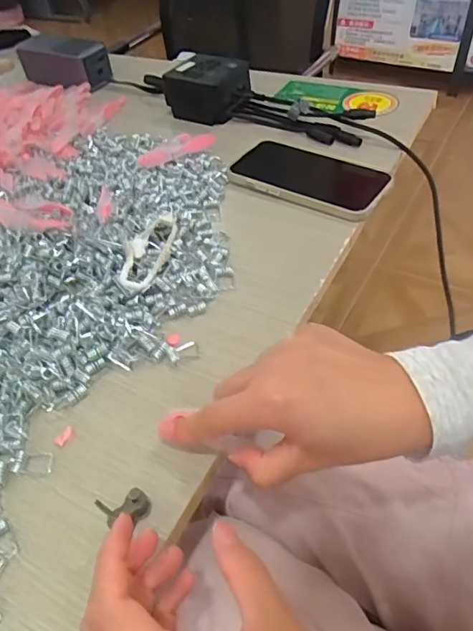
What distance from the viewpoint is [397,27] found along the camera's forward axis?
2.164 m

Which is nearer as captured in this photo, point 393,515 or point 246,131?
point 393,515

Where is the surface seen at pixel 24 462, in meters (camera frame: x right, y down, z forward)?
(-0.125, 0.087, 0.296)

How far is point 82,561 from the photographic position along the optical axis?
25.9 cm

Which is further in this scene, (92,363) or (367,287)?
(367,287)

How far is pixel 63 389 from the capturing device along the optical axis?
0.327 metres

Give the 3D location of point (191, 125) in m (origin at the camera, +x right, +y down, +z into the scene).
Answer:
(-0.052, -0.222, 0.586)

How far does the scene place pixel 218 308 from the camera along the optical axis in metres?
0.374

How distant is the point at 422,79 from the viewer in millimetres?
2156

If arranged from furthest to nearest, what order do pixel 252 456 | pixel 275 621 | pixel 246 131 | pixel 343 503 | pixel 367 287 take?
pixel 367 287 > pixel 246 131 > pixel 343 503 > pixel 252 456 > pixel 275 621

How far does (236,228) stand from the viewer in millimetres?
440

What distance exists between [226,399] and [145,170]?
0.311 metres

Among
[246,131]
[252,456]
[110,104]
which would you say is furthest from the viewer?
[110,104]

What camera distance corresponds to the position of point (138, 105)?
0.635m

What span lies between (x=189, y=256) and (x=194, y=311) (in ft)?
0.196

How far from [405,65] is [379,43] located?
16.9 cm

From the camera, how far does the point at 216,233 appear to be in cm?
43.1

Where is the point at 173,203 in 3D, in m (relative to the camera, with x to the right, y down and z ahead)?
(-0.058, -0.102, 0.457)

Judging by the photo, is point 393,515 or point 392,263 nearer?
point 393,515

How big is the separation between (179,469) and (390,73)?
2.354 m

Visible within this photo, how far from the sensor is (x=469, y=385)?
247 mm

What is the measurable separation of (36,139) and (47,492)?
41.6 centimetres

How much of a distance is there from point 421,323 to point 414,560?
1.009 m
